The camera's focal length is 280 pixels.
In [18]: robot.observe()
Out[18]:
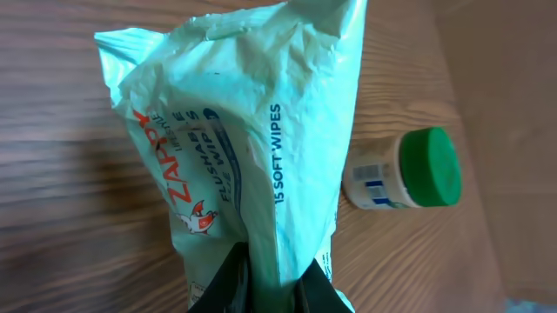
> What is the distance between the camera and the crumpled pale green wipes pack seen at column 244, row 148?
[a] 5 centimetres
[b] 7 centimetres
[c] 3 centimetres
[b] 7 centimetres
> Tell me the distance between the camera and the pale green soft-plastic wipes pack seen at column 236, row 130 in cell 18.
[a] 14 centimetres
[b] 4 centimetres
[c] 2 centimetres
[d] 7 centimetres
[d] 7 centimetres
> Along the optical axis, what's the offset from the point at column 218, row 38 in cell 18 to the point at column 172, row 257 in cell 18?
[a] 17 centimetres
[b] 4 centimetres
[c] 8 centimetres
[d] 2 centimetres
[c] 8 centimetres
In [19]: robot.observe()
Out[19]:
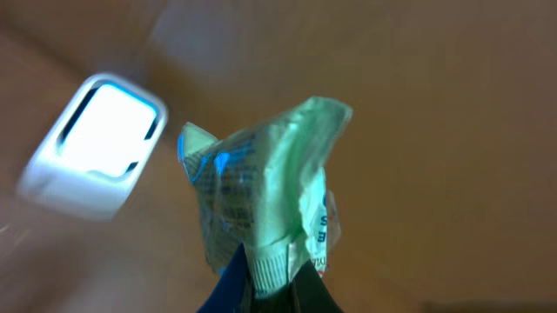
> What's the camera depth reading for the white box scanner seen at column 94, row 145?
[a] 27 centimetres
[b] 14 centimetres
[a] 27 centimetres
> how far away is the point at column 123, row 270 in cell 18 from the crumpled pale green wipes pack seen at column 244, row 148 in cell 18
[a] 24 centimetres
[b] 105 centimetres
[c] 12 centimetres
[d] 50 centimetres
[c] 12 centimetres
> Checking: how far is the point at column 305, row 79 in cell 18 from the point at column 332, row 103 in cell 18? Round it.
1 centimetre
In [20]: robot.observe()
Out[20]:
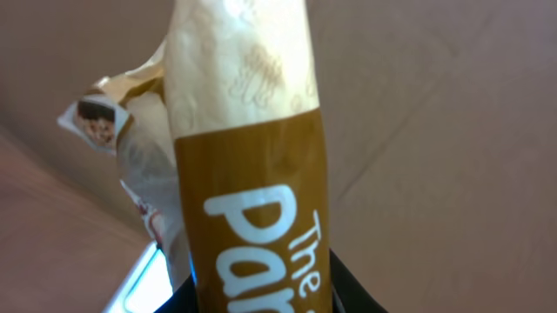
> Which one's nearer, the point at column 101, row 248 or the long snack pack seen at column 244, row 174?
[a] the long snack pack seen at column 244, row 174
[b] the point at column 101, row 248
[a] the long snack pack seen at column 244, row 174
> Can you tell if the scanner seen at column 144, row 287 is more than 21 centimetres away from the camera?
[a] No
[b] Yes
[b] Yes
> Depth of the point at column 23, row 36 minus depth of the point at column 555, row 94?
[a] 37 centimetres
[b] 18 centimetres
[b] 18 centimetres
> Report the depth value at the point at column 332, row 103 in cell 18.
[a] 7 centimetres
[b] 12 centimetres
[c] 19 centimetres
[a] 7 centimetres
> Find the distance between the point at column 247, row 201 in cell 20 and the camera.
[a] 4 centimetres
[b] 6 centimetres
[b] 6 centimetres
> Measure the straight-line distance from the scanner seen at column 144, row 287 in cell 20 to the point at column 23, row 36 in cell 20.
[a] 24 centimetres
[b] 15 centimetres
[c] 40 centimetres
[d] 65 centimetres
[c] 40 centimetres
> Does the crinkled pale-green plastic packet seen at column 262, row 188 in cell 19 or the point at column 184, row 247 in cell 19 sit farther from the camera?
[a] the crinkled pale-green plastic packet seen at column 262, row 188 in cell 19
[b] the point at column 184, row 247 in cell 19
[b] the point at column 184, row 247 in cell 19
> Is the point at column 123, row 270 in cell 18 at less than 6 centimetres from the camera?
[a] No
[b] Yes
[a] No
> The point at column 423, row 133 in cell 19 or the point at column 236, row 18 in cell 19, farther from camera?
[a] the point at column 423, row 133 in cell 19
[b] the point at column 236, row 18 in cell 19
[a] the point at column 423, row 133 in cell 19
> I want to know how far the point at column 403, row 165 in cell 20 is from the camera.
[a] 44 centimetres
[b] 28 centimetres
[b] 28 centimetres
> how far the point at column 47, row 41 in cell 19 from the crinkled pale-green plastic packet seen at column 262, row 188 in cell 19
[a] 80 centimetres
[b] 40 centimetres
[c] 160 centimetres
[b] 40 centimetres
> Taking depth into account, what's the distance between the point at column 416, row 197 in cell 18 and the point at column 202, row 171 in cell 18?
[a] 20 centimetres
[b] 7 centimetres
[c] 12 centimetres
[a] 20 centimetres
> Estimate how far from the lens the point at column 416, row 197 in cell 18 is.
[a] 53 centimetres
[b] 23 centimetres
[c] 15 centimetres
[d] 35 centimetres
[b] 23 centimetres
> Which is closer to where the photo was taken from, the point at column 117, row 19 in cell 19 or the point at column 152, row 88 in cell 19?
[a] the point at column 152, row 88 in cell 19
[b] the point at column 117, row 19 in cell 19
[b] the point at column 117, row 19 in cell 19
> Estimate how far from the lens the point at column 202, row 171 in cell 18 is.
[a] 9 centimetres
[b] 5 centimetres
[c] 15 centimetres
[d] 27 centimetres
[a] 9 centimetres
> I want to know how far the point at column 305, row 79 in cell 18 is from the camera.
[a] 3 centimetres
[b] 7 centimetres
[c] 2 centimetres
[b] 7 centimetres
